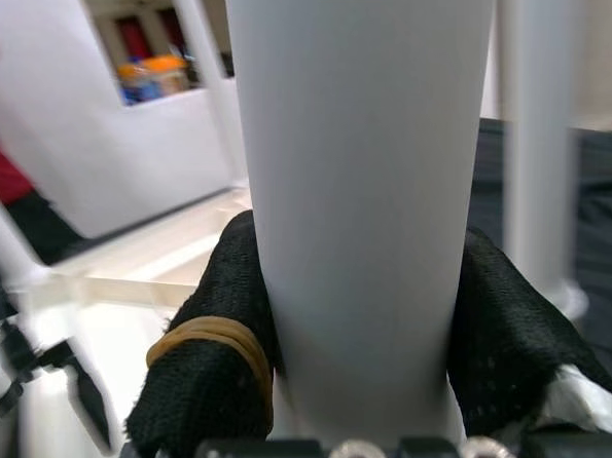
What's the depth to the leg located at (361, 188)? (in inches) ~2.1 in.
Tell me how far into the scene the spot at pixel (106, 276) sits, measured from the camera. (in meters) ~0.501 m.
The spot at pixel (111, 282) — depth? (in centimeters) ~47.8 cm.
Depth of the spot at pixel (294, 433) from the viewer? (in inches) ~3.1 in.
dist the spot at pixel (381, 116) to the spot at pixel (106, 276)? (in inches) ~20.3 in.
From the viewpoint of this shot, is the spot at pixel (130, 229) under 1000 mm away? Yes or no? Yes.
